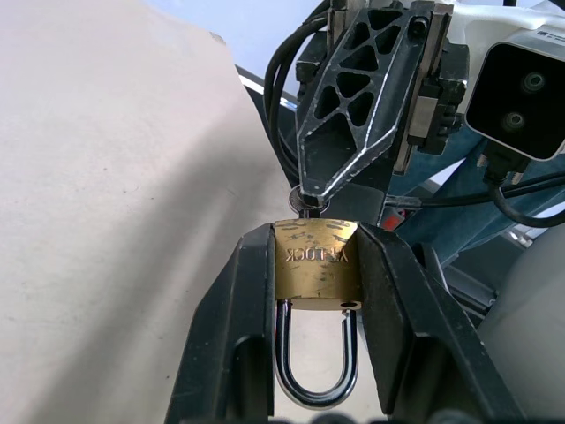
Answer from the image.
<question>From the camera's point of view, which is nearer: point column 439, row 303 or point column 346, row 379?</question>
<answer>Point column 439, row 303</answer>
<question>Which is farther from the spot the photo was taken from, point column 40, row 163 or point column 329, row 85?</question>
<answer>Point column 40, row 163</answer>
<question>I want to know how far point column 524, row 47 is from the camera. In cm, please.</question>
<answer>12.1 cm</answer>
